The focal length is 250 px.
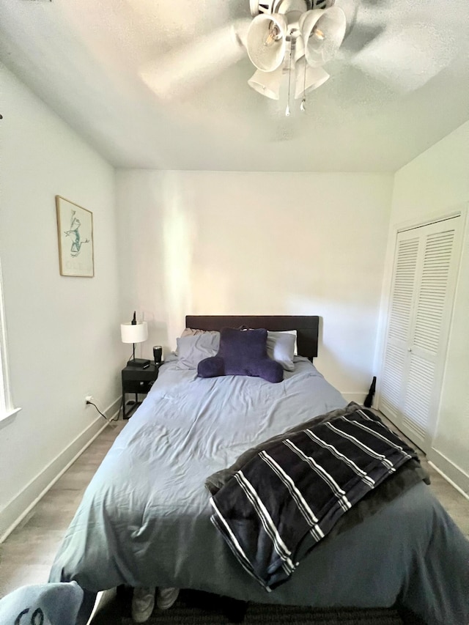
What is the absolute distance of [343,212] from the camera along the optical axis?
8.93ft

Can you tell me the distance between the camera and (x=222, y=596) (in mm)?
1070

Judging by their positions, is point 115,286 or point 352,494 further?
point 115,286

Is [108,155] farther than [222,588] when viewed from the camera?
Yes

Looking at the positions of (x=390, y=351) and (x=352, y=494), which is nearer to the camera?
(x=352, y=494)

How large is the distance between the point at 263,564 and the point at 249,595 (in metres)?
0.21

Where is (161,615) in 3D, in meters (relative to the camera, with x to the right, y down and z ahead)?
(-0.32, 1.31, 1.07)

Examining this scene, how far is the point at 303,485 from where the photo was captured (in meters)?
0.96

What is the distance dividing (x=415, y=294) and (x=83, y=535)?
2.82 m

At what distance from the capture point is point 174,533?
0.91m

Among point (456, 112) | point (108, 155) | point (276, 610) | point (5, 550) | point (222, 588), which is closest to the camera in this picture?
point (222, 588)

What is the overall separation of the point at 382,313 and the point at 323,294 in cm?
70

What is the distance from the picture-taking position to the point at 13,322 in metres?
1.47

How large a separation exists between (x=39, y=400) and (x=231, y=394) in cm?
130

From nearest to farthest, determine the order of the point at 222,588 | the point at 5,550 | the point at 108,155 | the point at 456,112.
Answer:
the point at 222,588, the point at 5,550, the point at 456,112, the point at 108,155

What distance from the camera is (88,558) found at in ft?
2.95

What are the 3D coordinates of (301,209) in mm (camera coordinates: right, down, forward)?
(743, -1145, 2727)

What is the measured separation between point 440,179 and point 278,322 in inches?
73.6

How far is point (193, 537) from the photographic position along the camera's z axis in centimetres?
90

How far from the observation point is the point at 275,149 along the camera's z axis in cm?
219

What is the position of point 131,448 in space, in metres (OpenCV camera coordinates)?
(-0.50, 0.65, 1.19)

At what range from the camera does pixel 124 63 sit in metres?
1.29

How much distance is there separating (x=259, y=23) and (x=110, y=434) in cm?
298
